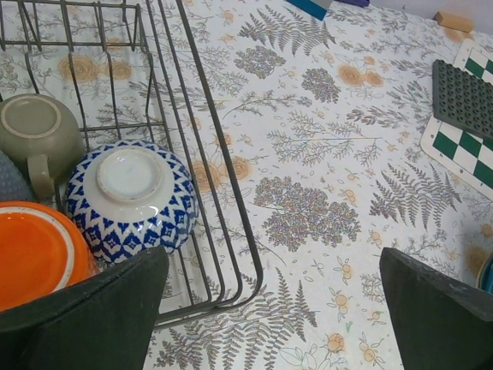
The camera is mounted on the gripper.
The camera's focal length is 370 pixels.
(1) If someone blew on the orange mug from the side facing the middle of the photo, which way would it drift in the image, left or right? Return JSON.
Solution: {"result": "left"}
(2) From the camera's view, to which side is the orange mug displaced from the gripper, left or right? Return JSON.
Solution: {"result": "left"}
